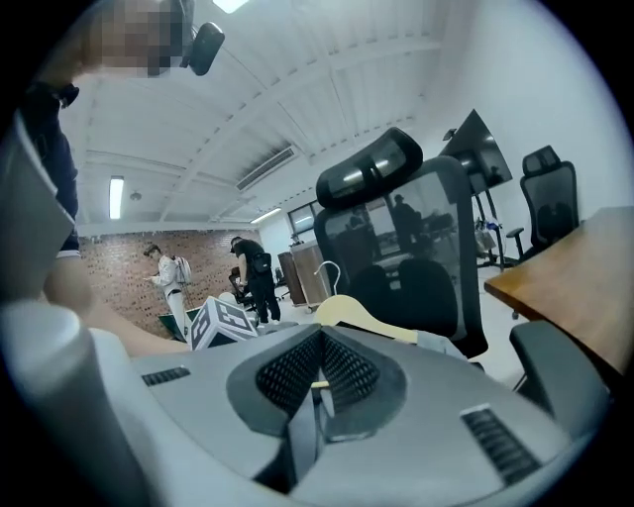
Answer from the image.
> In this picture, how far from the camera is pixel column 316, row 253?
1957 millimeters.
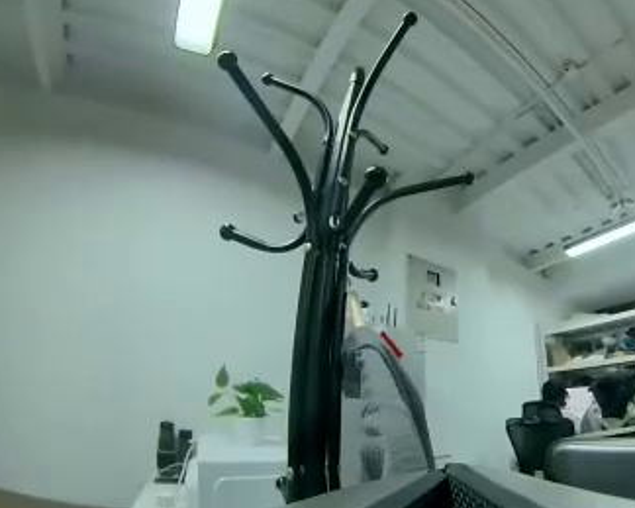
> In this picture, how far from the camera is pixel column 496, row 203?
2251 millimeters.
